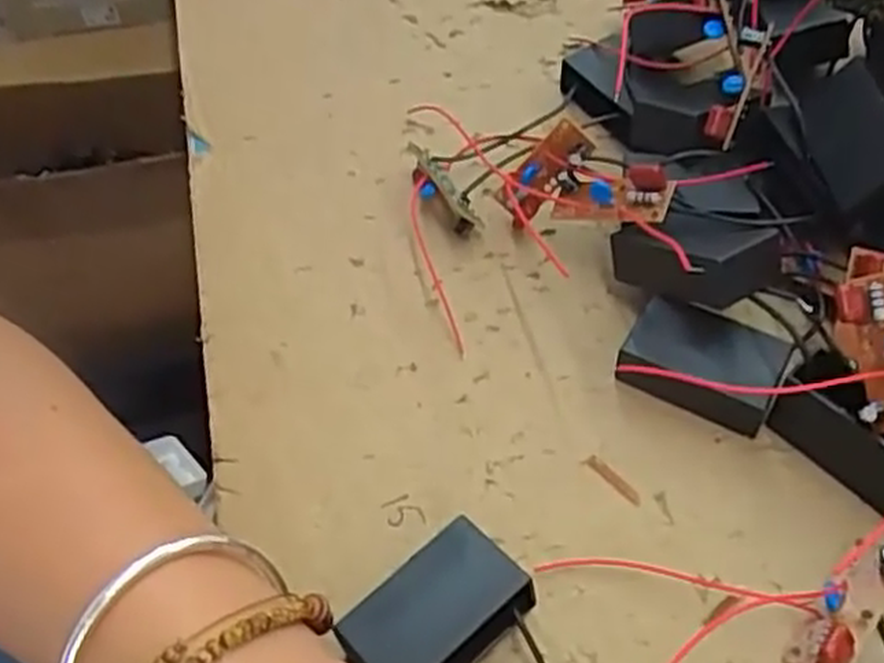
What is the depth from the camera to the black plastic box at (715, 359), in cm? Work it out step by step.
Opposite edges: (624, 341), (773, 404)
Real size across the line of sight: about 5.2 cm
Apparent size = sqrt((773 - 624)^2 + (404 - 341)^2) = 162 px
Focal length: about 900 px
Distance from the camera = focal length * real size / apparent size = 900 * 5.2 / 162 = 28.9 cm
